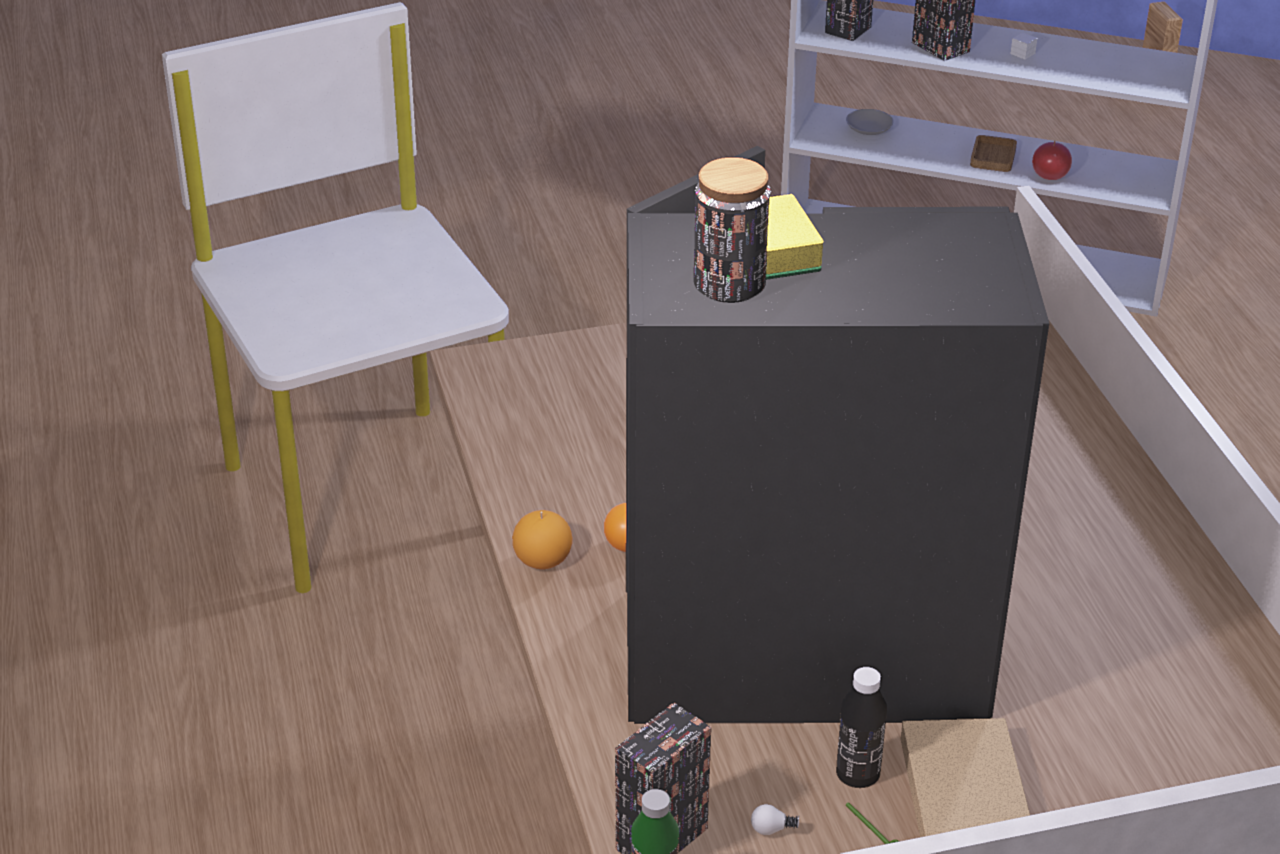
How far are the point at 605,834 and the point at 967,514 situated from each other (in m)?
0.558

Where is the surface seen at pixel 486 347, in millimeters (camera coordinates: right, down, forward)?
(-233, -121, 3304)

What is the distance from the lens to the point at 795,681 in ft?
8.614

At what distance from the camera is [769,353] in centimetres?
233.3

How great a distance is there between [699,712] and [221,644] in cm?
126.8

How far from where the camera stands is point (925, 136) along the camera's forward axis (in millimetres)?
4539

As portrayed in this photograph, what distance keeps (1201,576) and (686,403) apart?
2.940ft

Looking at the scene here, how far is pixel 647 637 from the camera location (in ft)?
8.463

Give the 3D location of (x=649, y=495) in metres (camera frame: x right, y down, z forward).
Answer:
(0.011, 0.077, 2.449)

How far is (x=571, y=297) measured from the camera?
4502 millimetres

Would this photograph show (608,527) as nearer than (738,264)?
No

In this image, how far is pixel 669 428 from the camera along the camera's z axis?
2393mm

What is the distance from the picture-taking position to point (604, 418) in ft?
10.376

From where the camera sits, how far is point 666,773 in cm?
239.6

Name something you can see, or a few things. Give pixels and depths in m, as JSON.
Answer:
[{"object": "box", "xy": [667, 769], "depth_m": 2.393}, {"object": "sponge", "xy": [791, 240], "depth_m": 2.372}]

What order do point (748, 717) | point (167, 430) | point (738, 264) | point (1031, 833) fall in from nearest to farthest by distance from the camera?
point (1031, 833) < point (738, 264) < point (748, 717) < point (167, 430)

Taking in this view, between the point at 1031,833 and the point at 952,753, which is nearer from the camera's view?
the point at 1031,833

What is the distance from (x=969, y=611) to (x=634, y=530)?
41.3 centimetres
